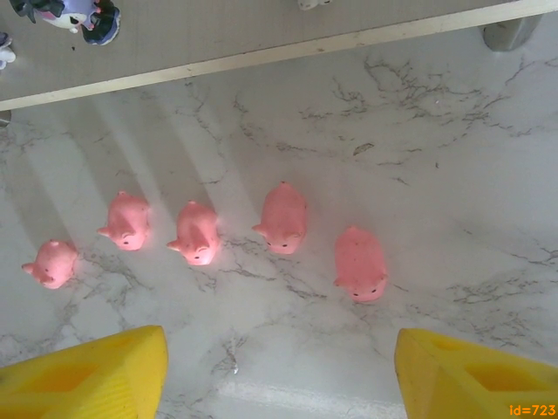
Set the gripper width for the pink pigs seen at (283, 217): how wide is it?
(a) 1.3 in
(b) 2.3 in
a

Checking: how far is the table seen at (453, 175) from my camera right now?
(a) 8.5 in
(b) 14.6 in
a

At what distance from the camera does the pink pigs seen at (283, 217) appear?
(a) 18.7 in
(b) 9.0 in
b

